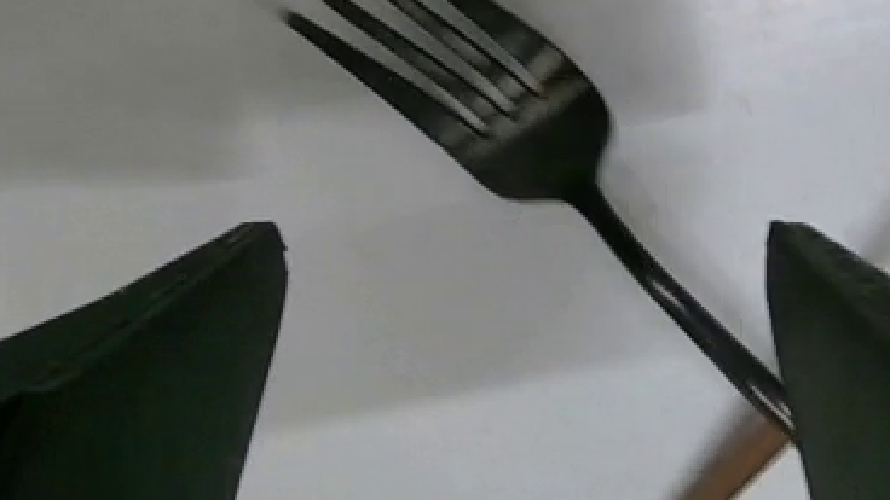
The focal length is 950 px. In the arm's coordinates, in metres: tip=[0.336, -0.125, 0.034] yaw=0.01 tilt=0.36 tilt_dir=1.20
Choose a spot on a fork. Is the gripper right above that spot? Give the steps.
Fork: at (496, 100)
Spot straight below the gripper: (507, 177)
Error right in the image ≈ -0.002 m
Error up in the image ≈ 0.016 m
Image right, in the arm's axes = (cos(yaw), sin(yaw)) = (cos(0.01), sin(0.01)) = (1.000, 0.010)
Image up, in the arm's axes = (-sin(yaw), cos(yaw)) = (-0.010, 1.000)
Move = error right × image right + error up × image up = -0.002 × (1.000, 0.010) + 0.016 × (-0.010, 1.000) = (-0.002, 0.016) m
Goal = tip + move = (0.336, -0.125) + (-0.002, 0.016) = (0.334, -0.109) m
Length of the move = √((-0.002)² + 0.016²) = 0.016 m
Lined up (within 0.02 m)? 0.016 < 0.02, so yes
